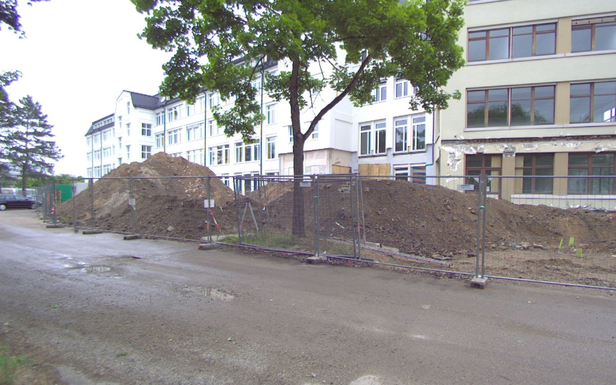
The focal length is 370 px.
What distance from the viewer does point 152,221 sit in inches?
545

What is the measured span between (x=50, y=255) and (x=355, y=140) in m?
30.6

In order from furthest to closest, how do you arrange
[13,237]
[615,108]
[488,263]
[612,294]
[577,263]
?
[615,108]
[13,237]
[577,263]
[488,263]
[612,294]

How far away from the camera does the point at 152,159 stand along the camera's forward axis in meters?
22.5

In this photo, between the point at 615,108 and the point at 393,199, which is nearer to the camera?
the point at 393,199

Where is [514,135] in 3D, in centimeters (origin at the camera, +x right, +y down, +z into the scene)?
(1331, -351, 2415)

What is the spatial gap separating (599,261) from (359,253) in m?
6.27

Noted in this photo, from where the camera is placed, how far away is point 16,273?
632 cm

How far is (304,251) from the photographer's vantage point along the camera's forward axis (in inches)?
363

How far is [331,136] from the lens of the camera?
1348 inches

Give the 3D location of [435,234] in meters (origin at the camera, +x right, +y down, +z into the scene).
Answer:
(4.07, 1.28, 11.76)

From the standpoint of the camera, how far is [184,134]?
59.2 m

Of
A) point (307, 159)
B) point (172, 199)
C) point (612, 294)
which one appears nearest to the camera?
point (612, 294)

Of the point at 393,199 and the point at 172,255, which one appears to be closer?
the point at 172,255

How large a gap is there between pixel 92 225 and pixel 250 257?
9.64m

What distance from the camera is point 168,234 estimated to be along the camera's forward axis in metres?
12.4

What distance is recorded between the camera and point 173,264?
24.8 feet

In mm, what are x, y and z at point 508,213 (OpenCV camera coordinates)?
(7969, 800, 14772)

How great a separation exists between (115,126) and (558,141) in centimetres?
7075

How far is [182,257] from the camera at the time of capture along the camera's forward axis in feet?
27.8

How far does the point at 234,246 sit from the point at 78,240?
15.9 ft

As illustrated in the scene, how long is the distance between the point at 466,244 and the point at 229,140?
42963mm

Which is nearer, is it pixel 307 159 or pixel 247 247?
pixel 247 247
